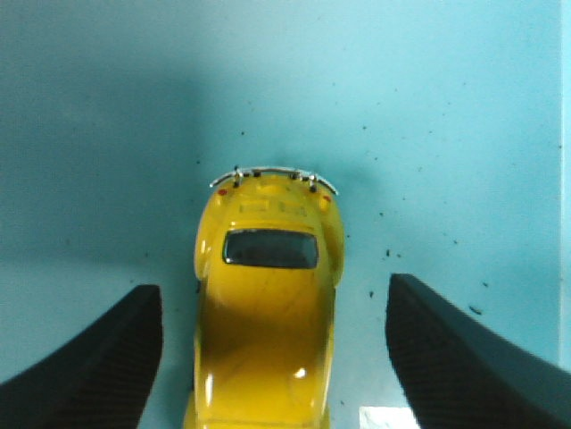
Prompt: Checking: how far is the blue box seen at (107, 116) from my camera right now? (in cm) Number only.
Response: 15.9

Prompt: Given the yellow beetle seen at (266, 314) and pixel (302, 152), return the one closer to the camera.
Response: yellow beetle seen at (266, 314)

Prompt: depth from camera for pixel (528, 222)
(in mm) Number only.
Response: 162

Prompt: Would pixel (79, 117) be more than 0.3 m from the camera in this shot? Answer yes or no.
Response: No

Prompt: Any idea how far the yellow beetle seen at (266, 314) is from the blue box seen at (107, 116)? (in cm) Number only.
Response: 9.4

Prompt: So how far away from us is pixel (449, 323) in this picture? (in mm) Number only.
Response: 86

